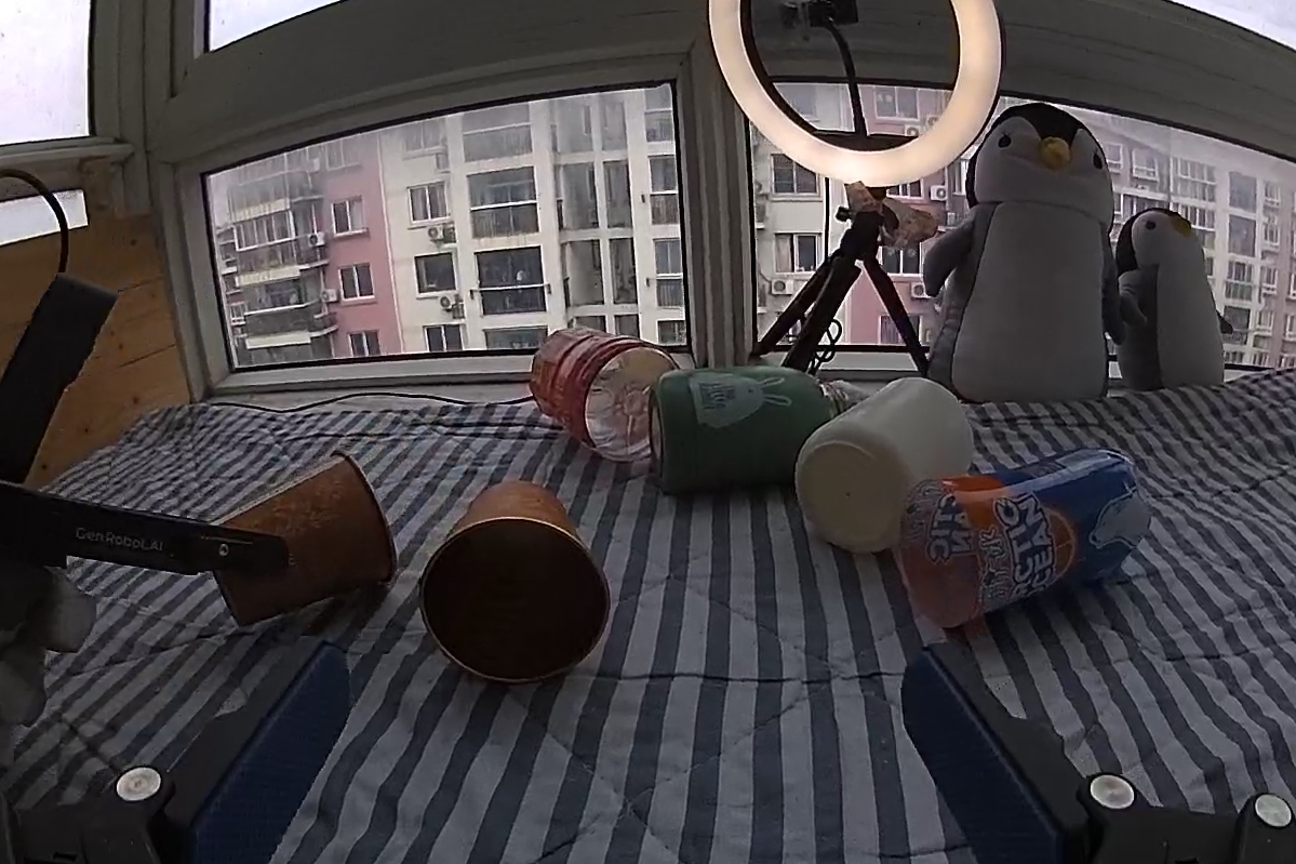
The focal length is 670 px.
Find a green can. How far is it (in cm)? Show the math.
Position in the image: (736, 426)
Edge pixels: (740, 367), (748, 486)
Size in the image = sqrt((748 - 740)**2 + (486 - 367)**2) = 119 px
True size ~ 7.3 cm
Distance = focal length * true size / size in the image = 670 * 7.3 / 119 = 41.1 cm
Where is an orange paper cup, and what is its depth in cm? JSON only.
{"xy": [513, 592], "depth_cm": 28.6}
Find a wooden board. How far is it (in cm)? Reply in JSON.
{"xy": [130, 372], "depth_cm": 66.8}
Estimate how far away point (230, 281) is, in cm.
79.8
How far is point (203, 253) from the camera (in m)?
0.760
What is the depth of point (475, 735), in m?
0.234
